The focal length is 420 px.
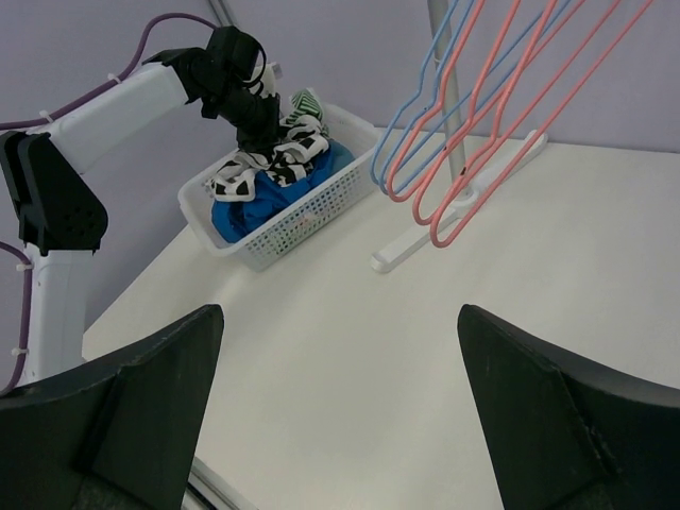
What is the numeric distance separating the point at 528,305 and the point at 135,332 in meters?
0.65

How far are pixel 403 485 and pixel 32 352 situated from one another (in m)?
0.45

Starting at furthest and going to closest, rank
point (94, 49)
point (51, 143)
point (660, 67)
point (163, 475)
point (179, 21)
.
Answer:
point (179, 21) > point (94, 49) > point (660, 67) > point (51, 143) > point (163, 475)

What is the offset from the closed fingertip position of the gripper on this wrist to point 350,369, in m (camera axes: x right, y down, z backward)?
(0.010, 0.128, -0.410)

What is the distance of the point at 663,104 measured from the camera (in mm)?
574

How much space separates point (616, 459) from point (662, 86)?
26.91 inches

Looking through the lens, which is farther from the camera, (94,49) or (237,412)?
(94,49)

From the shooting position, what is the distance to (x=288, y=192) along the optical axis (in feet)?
2.21

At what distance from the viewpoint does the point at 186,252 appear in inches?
33.02

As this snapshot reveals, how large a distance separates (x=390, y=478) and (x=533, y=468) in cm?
41.7

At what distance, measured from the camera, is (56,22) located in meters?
0.67

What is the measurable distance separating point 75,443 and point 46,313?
0.50 meters

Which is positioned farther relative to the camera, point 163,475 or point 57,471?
point 163,475

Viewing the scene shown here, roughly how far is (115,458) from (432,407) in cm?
46.1

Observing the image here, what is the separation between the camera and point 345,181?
69.1cm

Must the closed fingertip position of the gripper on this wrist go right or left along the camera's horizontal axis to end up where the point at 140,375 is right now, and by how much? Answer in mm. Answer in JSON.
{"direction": "left", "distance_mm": 42}

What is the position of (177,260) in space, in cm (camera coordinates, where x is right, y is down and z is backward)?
(-33.3, 0.2, -83.2)

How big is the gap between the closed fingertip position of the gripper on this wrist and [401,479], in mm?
383

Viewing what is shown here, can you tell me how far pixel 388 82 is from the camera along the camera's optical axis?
0.80 metres

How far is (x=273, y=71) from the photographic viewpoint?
0.68 m

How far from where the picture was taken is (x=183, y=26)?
0.83 meters

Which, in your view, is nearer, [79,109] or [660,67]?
[79,109]

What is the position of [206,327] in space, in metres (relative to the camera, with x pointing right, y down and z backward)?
(-0.044, 0.022, -0.132)

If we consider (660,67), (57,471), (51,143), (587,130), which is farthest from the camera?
(587,130)

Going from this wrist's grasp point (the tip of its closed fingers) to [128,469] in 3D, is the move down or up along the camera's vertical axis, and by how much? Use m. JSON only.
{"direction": "down", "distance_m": 0.023}

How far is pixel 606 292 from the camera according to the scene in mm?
514

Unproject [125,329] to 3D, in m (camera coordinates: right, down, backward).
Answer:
(-0.397, 0.128, -0.751)
